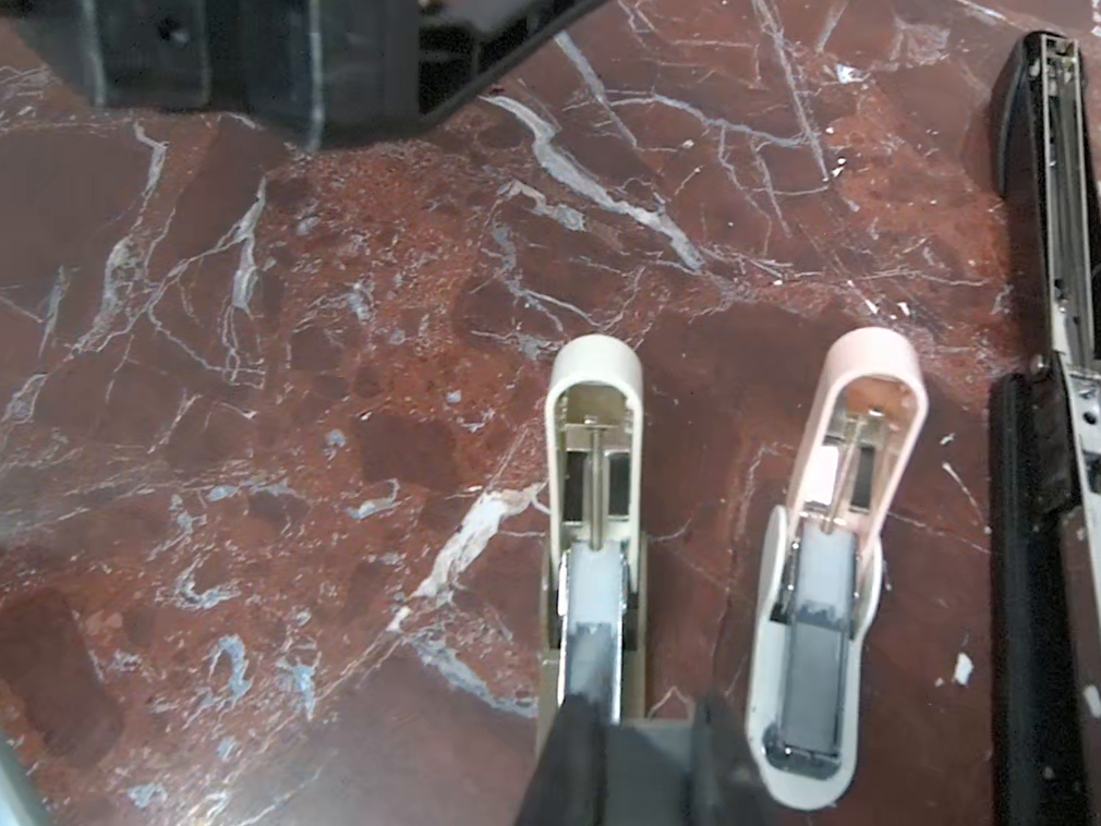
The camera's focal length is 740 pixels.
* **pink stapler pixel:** (846, 511)
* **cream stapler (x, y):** (595, 442)
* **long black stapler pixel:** (1078, 375)
